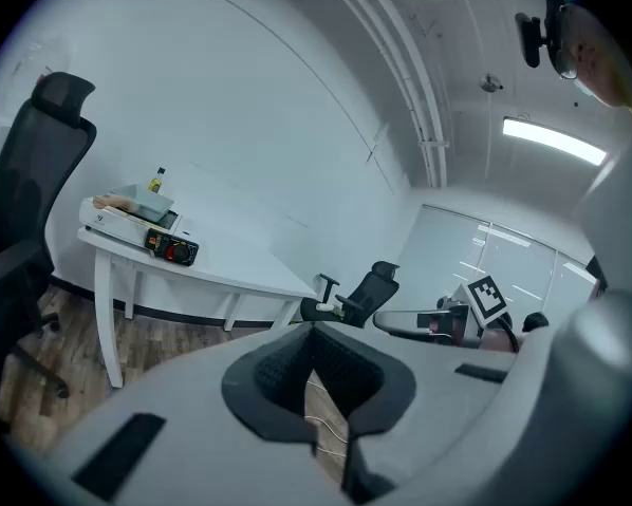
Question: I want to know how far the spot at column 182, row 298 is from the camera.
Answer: It's roughly 90.2 centimeters from the lens.

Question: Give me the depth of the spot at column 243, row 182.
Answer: Maybe 91.2 centimeters.

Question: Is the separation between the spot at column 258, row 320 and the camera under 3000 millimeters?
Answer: Yes

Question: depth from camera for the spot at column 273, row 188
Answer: Approximately 105.7 centimeters.

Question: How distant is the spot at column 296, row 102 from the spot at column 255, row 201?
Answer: 80.0 centimeters

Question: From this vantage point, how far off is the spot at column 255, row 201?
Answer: About 101.0 centimeters.

